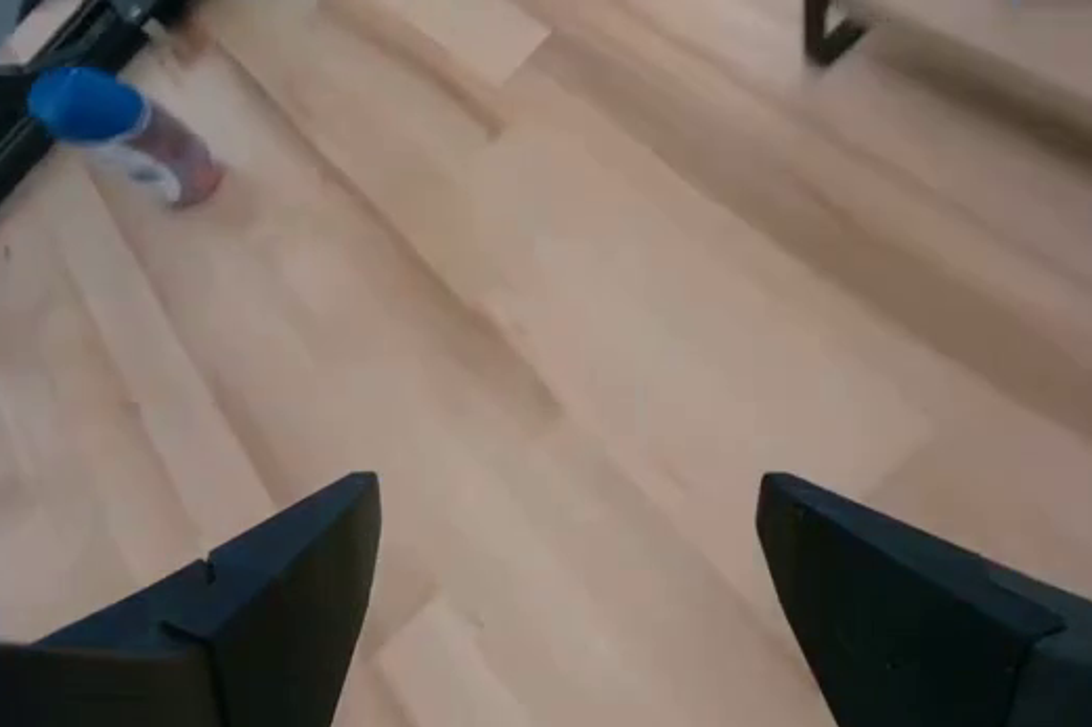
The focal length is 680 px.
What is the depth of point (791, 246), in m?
0.278
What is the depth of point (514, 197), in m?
0.341
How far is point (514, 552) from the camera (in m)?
0.285
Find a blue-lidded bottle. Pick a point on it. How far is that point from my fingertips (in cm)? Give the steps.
Where the fingertips would meet: pixel (578, 496), depth ≈ 10.9 cm
Blue-lidded bottle: pixel (95, 114), depth ≈ 36.8 cm
Forward = object depth - fingertip depth = 36.8 - 10.9 = 25.9 cm
Right of the fingertips ≈ -23.8 cm
Down from the fingertips ≈ -16.4 cm
Straight-line distance = √(forward² + right² + down²) = √(25.9² + (-23.8)² + (-16.4)²) = 38.8 cm
